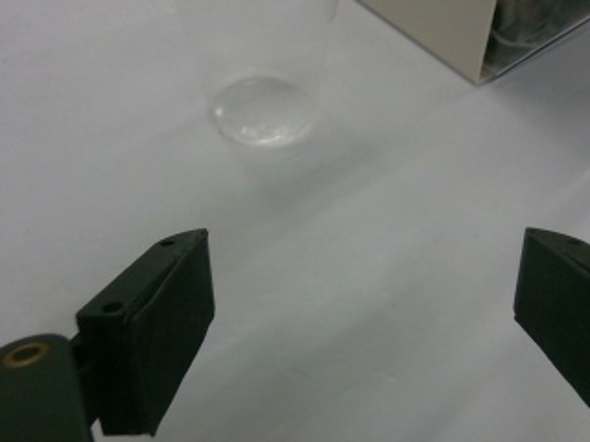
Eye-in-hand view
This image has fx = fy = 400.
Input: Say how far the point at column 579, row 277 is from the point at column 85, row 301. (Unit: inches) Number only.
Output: 5.6
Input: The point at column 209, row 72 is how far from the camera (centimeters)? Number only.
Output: 15.8
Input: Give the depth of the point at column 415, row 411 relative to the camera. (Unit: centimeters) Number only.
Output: 12.0
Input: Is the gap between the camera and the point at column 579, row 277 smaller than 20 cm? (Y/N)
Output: Y
